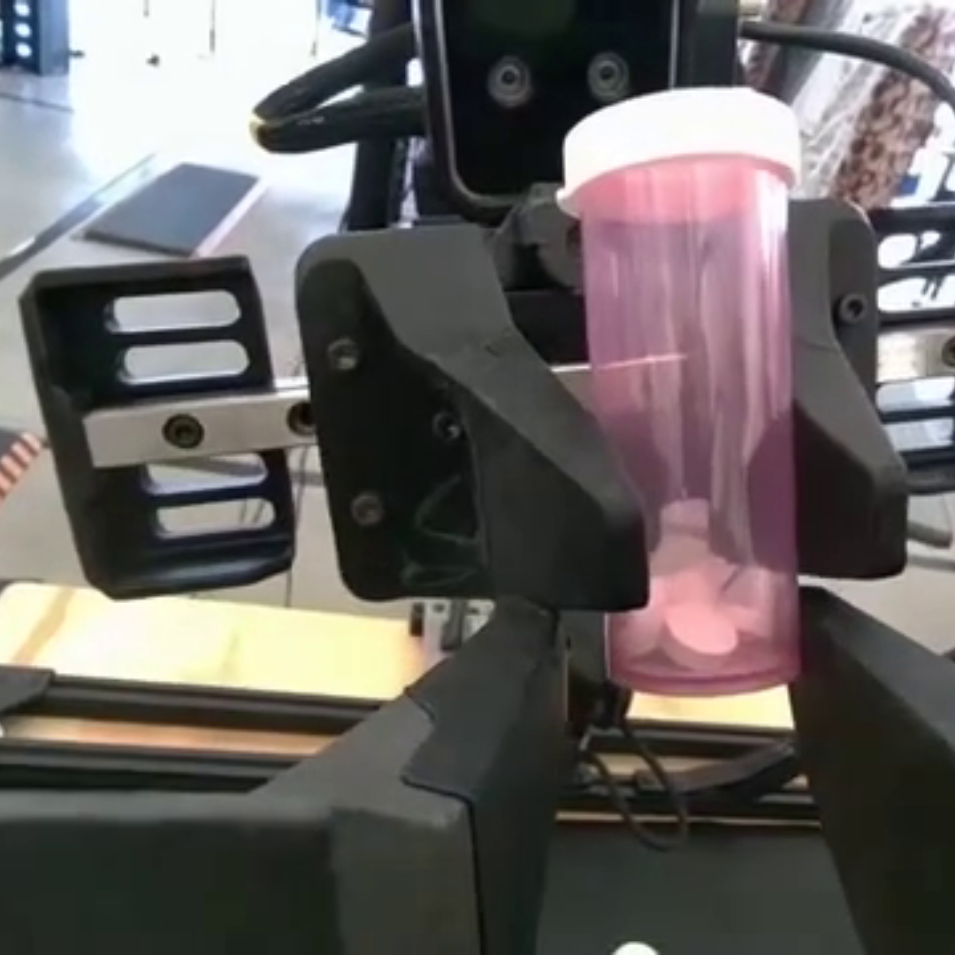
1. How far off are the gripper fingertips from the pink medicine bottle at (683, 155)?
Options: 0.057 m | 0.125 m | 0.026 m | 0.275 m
0.057 m
